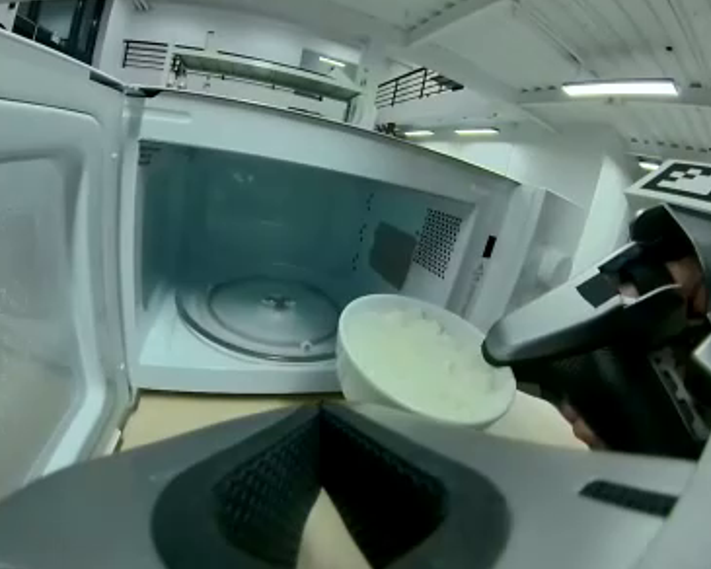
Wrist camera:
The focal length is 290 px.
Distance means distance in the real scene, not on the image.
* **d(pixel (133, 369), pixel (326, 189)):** 38 centimetres
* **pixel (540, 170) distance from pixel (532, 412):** 548 centimetres
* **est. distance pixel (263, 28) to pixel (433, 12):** 271 centimetres
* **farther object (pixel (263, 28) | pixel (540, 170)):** Pixel (540, 170)
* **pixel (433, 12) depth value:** 234 centimetres
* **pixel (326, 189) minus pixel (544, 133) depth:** -384 centimetres
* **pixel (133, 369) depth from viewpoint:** 20 centimetres
